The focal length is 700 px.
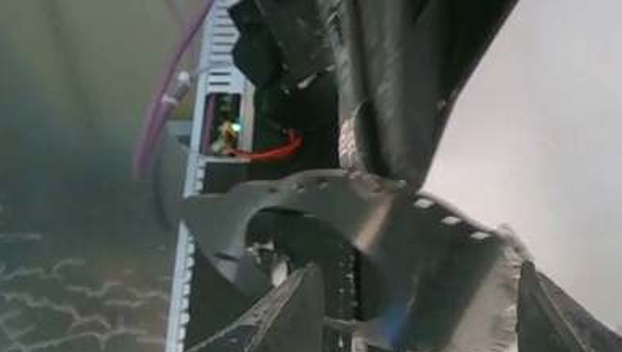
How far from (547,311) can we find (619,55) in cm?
58.5

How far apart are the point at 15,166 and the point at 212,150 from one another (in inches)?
5.85

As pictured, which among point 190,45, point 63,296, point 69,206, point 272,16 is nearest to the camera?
point 272,16

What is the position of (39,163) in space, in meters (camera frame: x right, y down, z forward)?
(-0.205, -0.009, 0.576)

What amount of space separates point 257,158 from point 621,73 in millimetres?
339

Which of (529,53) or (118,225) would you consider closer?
(118,225)

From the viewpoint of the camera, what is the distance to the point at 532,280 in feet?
0.429

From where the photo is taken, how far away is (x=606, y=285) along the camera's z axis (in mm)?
498

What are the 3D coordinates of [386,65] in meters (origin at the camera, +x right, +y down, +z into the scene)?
(0.018, -0.025, 0.159)

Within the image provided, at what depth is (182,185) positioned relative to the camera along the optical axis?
22.02 inches

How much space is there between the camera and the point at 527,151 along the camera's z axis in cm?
56.7

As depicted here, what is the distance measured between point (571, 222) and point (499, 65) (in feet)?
0.554

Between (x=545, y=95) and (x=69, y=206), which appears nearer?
(x=69, y=206)

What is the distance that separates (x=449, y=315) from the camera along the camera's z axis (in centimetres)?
17.0

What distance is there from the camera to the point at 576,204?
1.762 feet

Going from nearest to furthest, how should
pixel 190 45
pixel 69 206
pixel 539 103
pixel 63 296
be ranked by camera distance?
pixel 63 296 → pixel 69 206 → pixel 539 103 → pixel 190 45

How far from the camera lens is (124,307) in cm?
50.5

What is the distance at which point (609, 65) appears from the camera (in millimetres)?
615

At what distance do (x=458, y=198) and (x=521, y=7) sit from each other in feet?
0.754

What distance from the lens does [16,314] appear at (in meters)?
0.508

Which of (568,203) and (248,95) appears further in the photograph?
(248,95)

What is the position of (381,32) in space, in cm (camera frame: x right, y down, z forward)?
(1.7, -3.2, 15.8)
